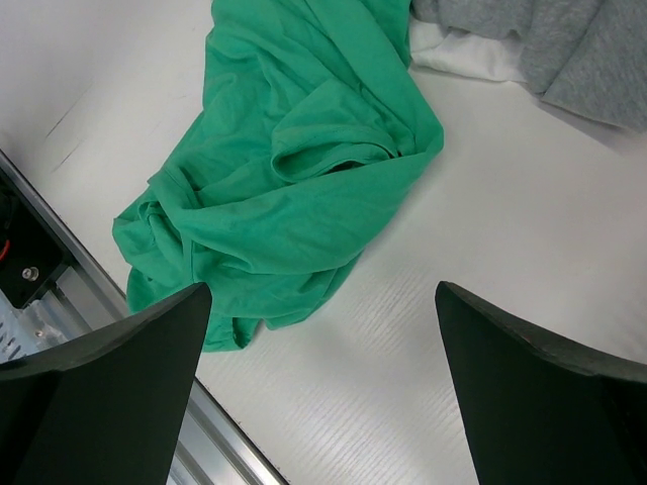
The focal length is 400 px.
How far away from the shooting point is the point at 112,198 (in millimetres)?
378

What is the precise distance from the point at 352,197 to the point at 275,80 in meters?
0.131

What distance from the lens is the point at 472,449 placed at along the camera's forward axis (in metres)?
0.117

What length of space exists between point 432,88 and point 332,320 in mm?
209

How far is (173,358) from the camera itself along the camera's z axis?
0.383 feet

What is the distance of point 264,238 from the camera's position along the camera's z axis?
26.9 cm

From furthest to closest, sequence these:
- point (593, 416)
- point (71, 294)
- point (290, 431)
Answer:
point (71, 294)
point (290, 431)
point (593, 416)

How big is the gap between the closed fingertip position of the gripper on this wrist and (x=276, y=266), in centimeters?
11.7

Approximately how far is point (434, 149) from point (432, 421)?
193 millimetres

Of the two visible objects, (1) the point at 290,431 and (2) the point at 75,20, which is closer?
(1) the point at 290,431

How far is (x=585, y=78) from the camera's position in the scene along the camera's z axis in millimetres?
268

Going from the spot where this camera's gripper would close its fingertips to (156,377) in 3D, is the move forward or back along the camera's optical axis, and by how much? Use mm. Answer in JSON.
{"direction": "back", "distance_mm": 44}

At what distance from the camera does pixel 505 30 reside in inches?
11.80

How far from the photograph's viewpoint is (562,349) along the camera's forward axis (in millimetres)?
85

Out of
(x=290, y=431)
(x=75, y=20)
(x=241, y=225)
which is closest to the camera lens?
(x=241, y=225)

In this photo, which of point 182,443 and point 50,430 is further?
point 182,443

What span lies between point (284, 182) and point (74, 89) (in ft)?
0.956

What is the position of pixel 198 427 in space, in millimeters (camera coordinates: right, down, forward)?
(-100, 143, 311)

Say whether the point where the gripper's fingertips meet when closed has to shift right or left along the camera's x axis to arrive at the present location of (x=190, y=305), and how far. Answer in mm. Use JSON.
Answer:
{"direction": "left", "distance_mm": 44}

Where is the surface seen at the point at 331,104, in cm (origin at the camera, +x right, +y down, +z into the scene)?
(0.5, -10.8, 29.7)

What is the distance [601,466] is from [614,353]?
0.251 meters

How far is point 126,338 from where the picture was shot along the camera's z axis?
0.303 feet

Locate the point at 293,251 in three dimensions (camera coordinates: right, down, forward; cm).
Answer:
(-2.1, 0.2, 26.8)

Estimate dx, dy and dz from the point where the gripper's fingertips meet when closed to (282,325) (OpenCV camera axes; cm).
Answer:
(-3.0, 4.1, 14.6)

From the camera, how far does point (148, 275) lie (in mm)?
310

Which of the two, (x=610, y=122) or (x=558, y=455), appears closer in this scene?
(x=558, y=455)

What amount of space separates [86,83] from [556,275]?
48.3 cm
